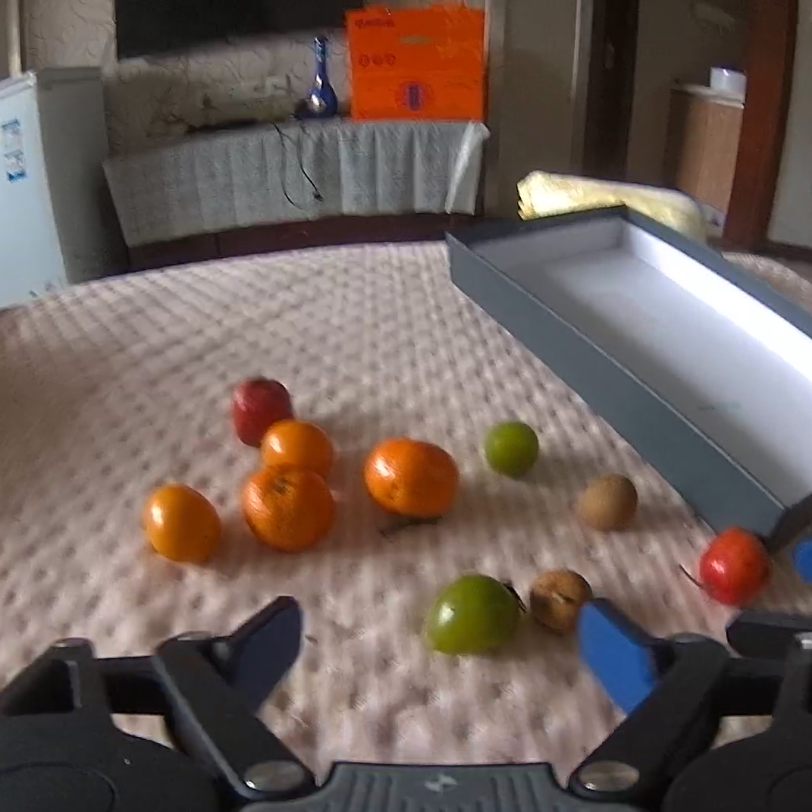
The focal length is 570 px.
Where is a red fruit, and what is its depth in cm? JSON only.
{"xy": [261, 402], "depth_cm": 27.6}
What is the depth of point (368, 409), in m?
0.318
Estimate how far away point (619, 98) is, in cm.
278.9
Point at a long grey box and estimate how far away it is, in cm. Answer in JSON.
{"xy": [749, 405], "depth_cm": 31.2}
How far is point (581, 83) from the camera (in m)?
1.750
